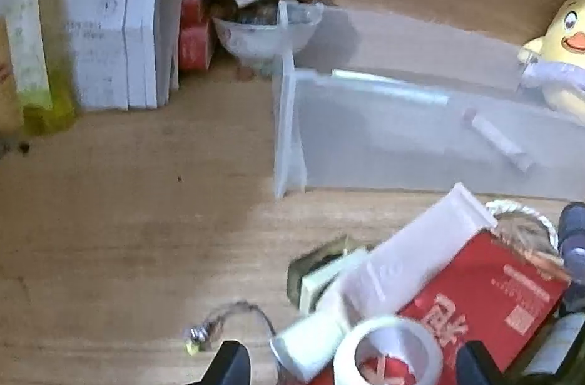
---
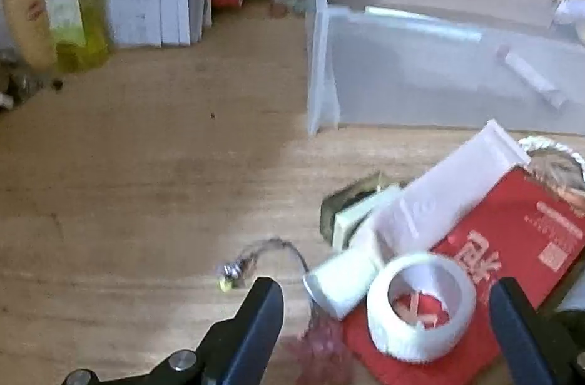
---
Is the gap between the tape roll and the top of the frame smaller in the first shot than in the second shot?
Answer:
No
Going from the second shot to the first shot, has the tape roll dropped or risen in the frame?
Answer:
Dropped
